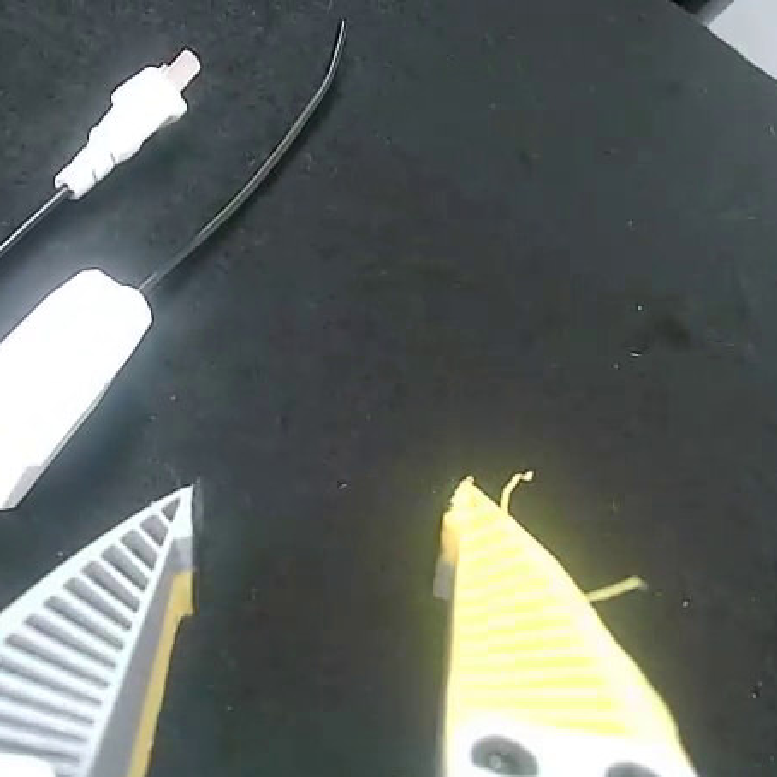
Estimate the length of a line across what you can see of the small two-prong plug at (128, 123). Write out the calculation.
Real span: about 1.4 cm
Opposite edges: (110, 101), (144, 142)
Span in pixels = sqrt((144 - 110)^2 + (142 - 101)^2) = 53 px
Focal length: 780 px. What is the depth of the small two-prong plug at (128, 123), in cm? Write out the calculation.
Depth = focal length * real span / span in pixels = 780 * 1.4 / 53 = 20.6 cm
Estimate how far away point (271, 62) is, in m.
0.254
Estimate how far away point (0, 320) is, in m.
0.187
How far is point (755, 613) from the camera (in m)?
0.248
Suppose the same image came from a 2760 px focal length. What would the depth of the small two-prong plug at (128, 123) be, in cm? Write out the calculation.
Depth = focal length * real span / span in pixels = 2760 * 1.4 / 53 = 72.9 cm
